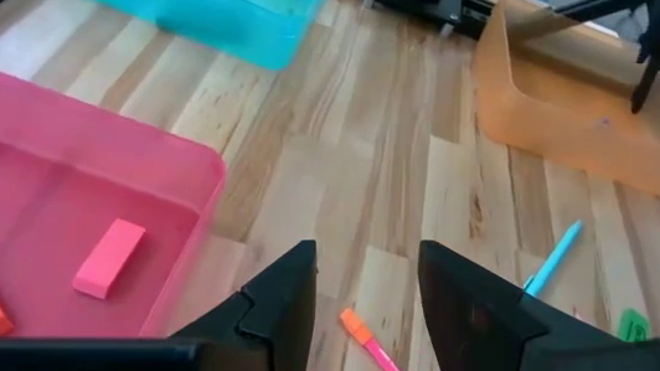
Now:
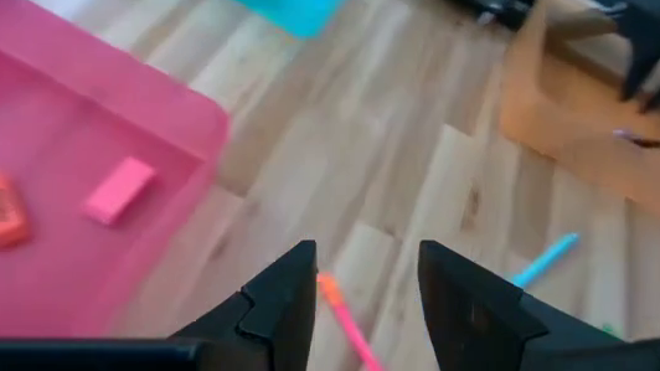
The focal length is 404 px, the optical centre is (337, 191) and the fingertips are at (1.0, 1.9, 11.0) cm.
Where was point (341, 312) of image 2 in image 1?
[371, 348]
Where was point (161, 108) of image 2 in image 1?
[145, 161]
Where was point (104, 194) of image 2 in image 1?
[95, 264]
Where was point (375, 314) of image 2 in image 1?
[406, 345]
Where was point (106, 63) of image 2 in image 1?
[77, 121]
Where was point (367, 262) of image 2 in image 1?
[387, 289]
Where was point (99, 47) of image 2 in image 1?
[68, 105]
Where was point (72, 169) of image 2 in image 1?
[54, 242]
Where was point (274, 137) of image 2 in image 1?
[266, 174]
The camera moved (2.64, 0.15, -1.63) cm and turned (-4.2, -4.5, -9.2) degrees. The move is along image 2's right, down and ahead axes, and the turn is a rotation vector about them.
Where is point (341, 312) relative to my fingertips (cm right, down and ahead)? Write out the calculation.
In image 1: (371, 348)
Lens distortion: small
Corrected for the turn = (371, 348) rotated by (4.2, 4.5, 9.2) degrees = (379, 322)
Parallax in x = 379 − 341 = 38 px
Pixels from centre = 379 − 337 = 42 px
Depth = (focal length × move right − pixels from centre × move ahead) ÷ parallax = (404 × 2.64 − 42 × (-1.63)) ÷ 38 = (1066.56 − (-68.46)) ÷ 38 = 1135.02 ÷ 38 = 29.9 cm
Right of the camera = (x − centre x) × depth ÷ focal length = (341 − 337) × 29.9 ÷ 404 = 0.3 cm
Down from the camera = (y − centre y) × depth ÷ focal length = (312 − 191) × 29.9 ÷ 404 = 9.0 cm
From the fingertips = (right, down, depth) − fingertips = (0.3, 9.0, 29.9) − (1.0, 1.9, 11.0) = (-0.7, 7.1, 18.9) cm
Is that point where the fingertips would close? no
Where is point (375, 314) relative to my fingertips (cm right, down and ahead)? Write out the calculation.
In image 1: (406, 345)
Lens distortion: small
Corrected for the turn = (406, 345) rotated by (4.2, 4.5, 9.2) degrees = (414, 325)
Parallax in x = 414 − 375 = 39 px
Pixels from centre = 414 − 337 = 77 px
Depth = (focal length × move right − pixels from centre × move ahead) ÷ parallax = (404 × 2.64 − 77 × (-1.63)) ÷ 39 = (1066.56 − (-125.51)) ÷ 39 = 1192.07 ÷ 39 = 30.6 cm
Right of the camera = (x − centre x) × depth ÷ focal length = (375 − 337) × 30.6 ÷ 404 = 2.9 cm
Down from the camera = (y − centre y) × depth ÷ focal length = (314 − 191) × 30.6 ÷ 404 = 9.3 cm
From the fingertips = (right, down, depth) − fingertips = (2.9, 9.3, 30.6) − (1.0, 1.9, 11.0) = (1.9, 7.4, 19.6) cm
Is that point where the fingertips would close? no
